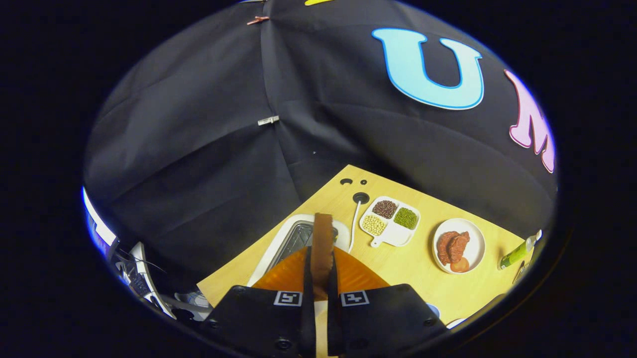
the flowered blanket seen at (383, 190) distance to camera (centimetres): no flowered blanket visible
closer to camera (the point at (398, 86) vs the point at (253, 197)): point at (398, 86)
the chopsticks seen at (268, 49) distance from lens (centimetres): no chopsticks visible
wooden table position in the image: (408, 269)
